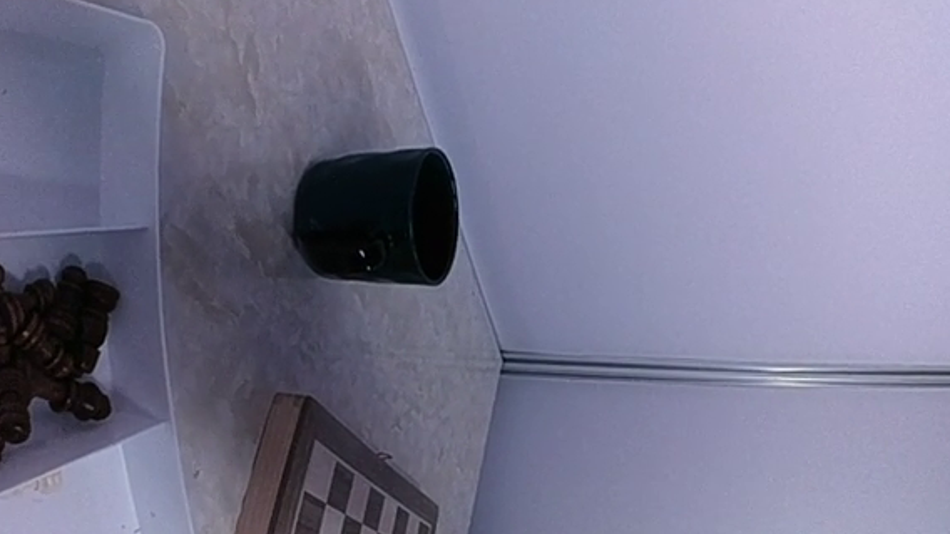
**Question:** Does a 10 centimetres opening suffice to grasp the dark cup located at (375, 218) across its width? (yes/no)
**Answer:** yes

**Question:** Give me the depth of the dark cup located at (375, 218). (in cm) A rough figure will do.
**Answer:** about 34 centimetres

